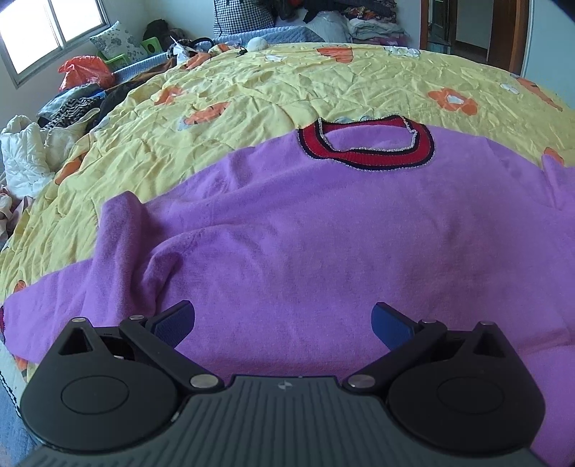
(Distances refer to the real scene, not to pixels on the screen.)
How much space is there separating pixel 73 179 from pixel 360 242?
471 millimetres

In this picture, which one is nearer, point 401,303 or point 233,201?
point 401,303

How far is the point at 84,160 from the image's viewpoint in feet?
1.300

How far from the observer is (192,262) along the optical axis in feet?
0.774

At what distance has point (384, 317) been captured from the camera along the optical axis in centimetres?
11.9

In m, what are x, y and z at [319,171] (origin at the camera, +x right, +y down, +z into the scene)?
(0.036, -0.072, 0.268)

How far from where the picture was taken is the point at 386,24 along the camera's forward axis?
1.358 m

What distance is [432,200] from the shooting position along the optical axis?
23.5 centimetres

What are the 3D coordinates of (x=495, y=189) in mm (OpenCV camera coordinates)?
(236, -58, 227)

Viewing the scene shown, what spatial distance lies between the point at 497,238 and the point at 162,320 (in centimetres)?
27.3

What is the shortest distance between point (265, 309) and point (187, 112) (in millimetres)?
391

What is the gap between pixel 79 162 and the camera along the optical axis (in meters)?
0.426

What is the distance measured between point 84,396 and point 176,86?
656 mm

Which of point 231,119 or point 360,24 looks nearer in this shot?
point 231,119

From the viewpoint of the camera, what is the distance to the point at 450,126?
12.16 inches

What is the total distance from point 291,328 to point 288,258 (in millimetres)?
60

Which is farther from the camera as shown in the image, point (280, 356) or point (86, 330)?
point (280, 356)

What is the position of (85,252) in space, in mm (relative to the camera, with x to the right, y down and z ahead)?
(-250, 14, 268)

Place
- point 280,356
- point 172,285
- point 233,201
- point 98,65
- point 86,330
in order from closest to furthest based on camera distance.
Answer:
point 86,330 → point 280,356 → point 172,285 → point 233,201 → point 98,65

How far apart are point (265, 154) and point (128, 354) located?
266mm

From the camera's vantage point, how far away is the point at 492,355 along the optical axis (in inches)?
2.69

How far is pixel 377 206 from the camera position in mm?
240

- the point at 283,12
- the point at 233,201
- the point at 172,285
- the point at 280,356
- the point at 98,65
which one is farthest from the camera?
the point at 283,12
